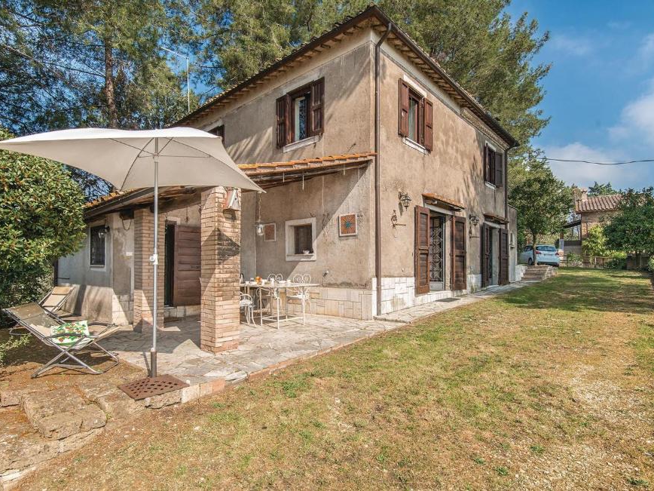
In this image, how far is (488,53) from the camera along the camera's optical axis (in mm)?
13744

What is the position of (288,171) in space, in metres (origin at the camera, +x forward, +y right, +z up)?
(6.75, -0.76, 1.45)

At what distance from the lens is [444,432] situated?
2.90 meters

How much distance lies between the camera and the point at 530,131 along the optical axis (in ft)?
59.0

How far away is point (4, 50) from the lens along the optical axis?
943 centimetres

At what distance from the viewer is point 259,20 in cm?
1269

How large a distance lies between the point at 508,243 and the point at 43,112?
18.5 m

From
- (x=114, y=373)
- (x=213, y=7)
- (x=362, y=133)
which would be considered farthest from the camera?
(x=213, y=7)

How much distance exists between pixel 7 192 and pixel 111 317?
13.6 feet

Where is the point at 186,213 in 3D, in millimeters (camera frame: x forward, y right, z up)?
(8490, -3539, 794)

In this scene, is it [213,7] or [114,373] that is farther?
[213,7]

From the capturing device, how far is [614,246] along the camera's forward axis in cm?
1993

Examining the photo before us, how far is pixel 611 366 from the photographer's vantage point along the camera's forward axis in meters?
4.28

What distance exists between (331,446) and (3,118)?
1512 cm

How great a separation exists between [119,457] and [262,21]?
14.3 metres

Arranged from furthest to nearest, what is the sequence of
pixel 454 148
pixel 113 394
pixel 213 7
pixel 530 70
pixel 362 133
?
pixel 530 70 > pixel 213 7 > pixel 454 148 > pixel 362 133 > pixel 113 394

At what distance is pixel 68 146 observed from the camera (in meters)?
3.38

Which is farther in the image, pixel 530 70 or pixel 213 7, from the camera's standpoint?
pixel 530 70

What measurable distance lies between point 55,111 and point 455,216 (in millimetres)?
13681

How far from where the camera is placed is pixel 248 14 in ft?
41.3

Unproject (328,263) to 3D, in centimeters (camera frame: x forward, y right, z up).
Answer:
(789, 3, -41)

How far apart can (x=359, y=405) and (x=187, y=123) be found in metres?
12.3

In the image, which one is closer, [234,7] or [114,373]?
[114,373]
